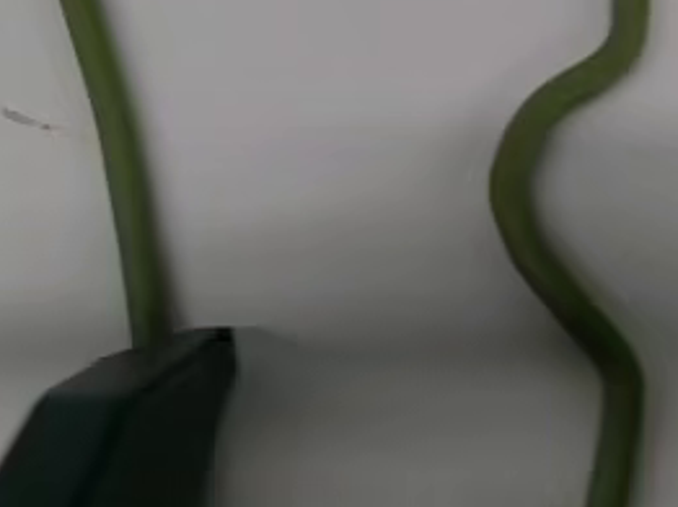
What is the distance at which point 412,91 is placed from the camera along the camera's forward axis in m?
0.108

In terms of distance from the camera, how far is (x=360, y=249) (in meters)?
0.106

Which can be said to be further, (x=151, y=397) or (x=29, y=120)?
(x=29, y=120)

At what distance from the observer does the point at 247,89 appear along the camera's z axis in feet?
0.358

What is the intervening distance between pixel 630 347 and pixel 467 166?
0.025m

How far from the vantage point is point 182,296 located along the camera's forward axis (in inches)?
4.24

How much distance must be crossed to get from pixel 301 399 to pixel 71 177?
34 millimetres

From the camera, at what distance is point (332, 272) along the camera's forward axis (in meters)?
0.106

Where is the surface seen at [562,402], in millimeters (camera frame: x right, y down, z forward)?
(24, 16, 105)

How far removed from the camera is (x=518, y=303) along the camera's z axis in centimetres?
10.5

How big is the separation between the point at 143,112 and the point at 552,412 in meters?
0.053

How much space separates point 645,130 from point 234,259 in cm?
4.5

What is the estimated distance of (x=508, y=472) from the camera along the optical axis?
0.105 meters

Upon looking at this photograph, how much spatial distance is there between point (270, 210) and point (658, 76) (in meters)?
0.043

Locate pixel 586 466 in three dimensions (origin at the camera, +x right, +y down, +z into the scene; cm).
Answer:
(2.6, 2.2, 10.5)

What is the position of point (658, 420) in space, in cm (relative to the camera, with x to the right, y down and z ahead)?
(3.3, 1.7, 10.3)

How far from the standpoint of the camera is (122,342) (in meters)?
0.109

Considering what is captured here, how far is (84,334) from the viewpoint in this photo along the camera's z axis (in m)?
0.109
